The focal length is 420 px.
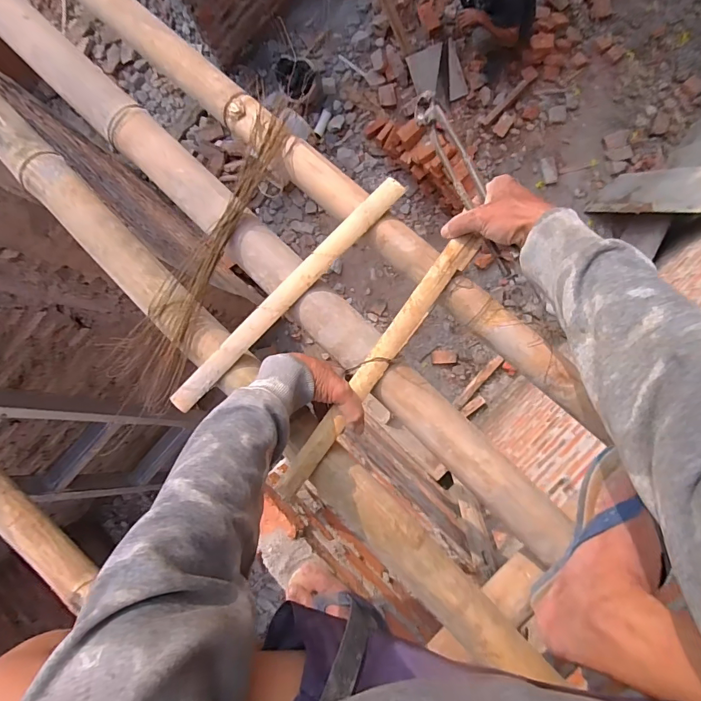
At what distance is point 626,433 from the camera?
286 millimetres

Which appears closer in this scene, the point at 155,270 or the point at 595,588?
the point at 595,588

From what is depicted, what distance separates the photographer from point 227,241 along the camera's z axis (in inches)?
21.45

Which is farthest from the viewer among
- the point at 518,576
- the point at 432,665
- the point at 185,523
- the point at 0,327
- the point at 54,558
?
the point at 0,327

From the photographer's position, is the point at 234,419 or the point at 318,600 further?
the point at 318,600

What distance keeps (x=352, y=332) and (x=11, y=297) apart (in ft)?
3.44

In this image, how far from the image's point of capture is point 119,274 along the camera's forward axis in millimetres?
570

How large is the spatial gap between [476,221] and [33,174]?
59.7 cm

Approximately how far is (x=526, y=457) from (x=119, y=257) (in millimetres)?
1657

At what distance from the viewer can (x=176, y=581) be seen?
28.2cm

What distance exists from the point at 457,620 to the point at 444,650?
116 mm

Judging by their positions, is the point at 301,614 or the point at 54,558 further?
the point at 54,558

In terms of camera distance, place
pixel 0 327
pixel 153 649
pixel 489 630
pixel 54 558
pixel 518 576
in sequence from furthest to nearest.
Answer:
1. pixel 0 327
2. pixel 54 558
3. pixel 518 576
4. pixel 489 630
5. pixel 153 649

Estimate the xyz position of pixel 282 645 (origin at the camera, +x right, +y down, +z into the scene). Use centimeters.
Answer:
(-6.7, 29.1, 41.2)

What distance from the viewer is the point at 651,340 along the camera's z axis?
0.29 meters

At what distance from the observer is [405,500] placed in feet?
4.56

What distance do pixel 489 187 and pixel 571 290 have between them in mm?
201

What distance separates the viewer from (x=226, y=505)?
0.34 metres

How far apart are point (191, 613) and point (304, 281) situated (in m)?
0.36

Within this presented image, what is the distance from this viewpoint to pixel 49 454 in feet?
6.67

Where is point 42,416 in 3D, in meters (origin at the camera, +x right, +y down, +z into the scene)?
(-0.936, 0.199, 1.268)

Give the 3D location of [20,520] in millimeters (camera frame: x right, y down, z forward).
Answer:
(-553, 285, 701)

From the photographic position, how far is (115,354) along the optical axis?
167.9cm
